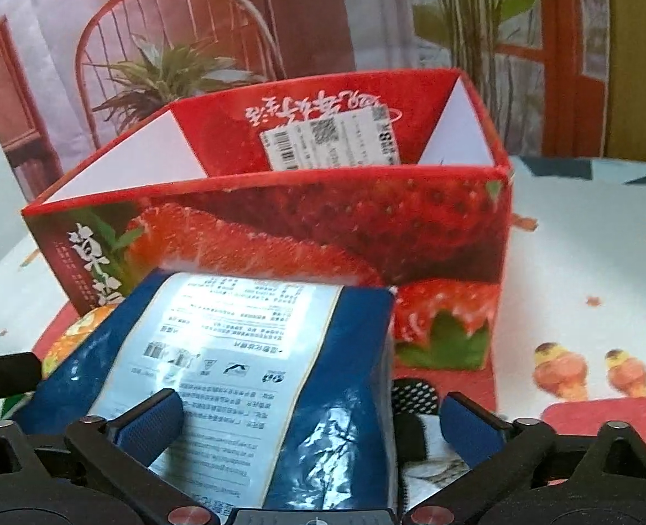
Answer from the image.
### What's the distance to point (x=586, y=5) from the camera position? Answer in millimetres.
about 407 millimetres

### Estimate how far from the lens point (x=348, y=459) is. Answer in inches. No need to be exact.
about 5 inches

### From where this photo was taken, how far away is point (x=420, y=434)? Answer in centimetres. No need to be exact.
about 17 centimetres

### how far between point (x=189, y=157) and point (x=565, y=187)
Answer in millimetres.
about 406 millimetres

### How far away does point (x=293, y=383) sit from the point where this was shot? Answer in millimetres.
about 137 millimetres

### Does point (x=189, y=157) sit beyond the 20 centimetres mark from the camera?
yes

